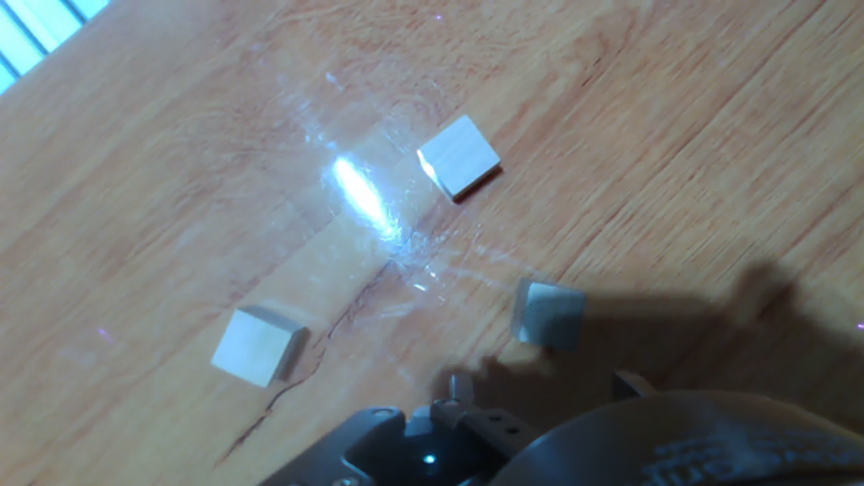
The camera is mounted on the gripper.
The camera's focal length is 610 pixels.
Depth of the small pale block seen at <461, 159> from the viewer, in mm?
That's 299 millimetres.
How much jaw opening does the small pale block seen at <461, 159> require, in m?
About 0.032 metres.
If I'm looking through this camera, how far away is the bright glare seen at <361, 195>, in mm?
Approximately 329 millimetres.
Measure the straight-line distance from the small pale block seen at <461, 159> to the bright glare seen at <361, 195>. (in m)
approx 0.063 metres
